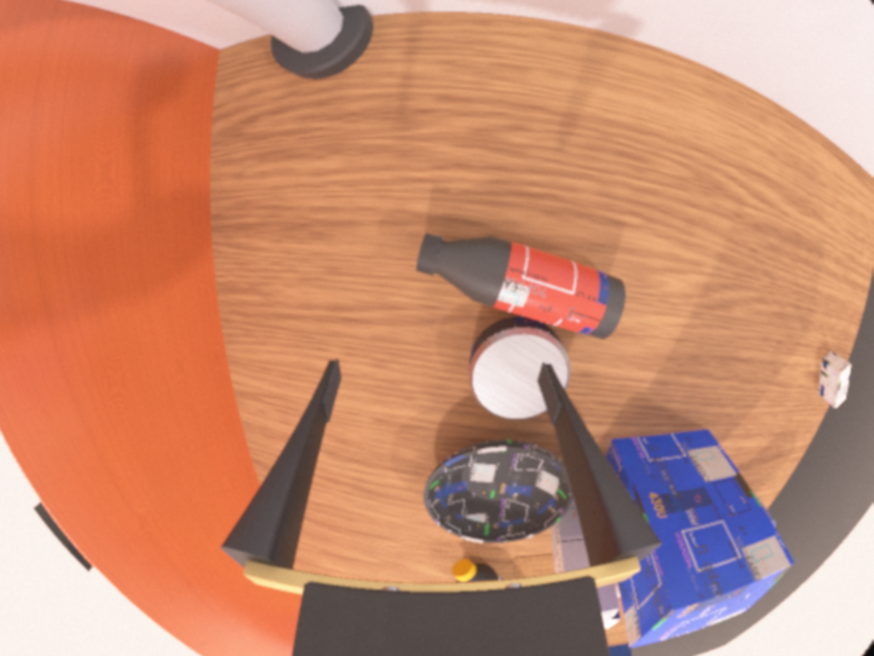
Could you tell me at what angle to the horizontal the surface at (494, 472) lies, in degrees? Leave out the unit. 0
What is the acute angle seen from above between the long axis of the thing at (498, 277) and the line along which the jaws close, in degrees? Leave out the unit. 12
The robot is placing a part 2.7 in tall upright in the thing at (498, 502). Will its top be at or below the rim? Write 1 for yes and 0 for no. 0
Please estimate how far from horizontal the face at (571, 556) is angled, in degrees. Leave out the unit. 90
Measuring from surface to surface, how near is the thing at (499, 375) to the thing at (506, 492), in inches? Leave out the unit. 0.9
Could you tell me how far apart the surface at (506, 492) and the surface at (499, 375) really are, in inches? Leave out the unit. 6.8
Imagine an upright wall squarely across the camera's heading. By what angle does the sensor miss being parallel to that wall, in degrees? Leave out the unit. 68
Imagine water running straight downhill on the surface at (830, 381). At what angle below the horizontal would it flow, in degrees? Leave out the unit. 90
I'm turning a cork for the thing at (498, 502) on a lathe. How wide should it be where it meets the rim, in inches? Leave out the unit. 5.7
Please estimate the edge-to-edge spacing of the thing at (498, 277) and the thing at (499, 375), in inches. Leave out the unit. 0.3
